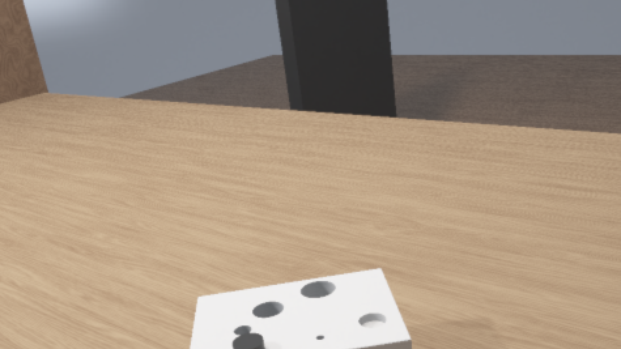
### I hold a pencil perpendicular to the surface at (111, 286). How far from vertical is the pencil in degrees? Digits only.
0

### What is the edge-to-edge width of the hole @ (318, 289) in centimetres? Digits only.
2.7

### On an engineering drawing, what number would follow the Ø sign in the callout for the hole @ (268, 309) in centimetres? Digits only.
2.3

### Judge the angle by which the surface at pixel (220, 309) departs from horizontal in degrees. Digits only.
0

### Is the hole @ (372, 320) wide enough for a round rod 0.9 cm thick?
Yes

